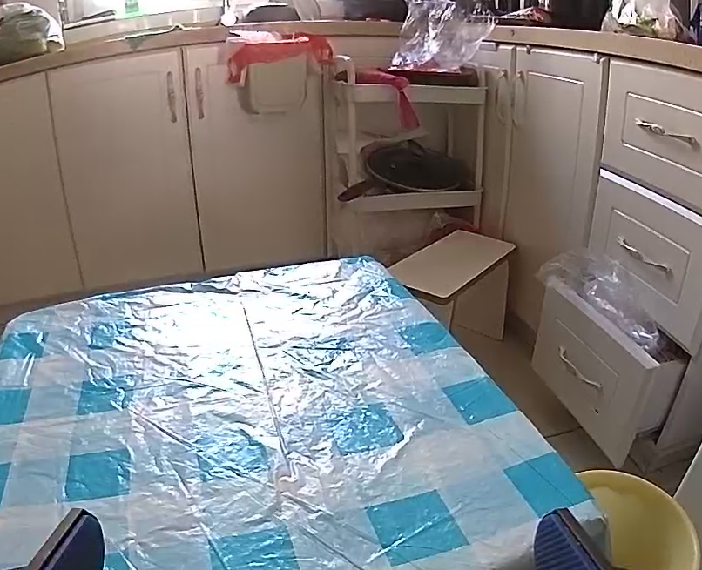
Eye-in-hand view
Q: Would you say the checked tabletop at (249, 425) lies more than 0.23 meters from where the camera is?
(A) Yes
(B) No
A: (A) Yes
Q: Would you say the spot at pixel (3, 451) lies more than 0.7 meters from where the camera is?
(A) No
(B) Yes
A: (A) No
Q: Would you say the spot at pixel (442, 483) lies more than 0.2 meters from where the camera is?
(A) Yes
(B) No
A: (A) Yes
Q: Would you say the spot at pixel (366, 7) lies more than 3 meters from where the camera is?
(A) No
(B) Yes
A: (A) No
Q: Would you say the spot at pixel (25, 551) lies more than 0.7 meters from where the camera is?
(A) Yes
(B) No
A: (B) No
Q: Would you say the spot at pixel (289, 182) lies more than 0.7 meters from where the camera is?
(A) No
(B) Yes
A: (B) Yes
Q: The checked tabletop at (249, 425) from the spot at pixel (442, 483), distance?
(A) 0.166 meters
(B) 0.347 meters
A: (A) 0.166 meters
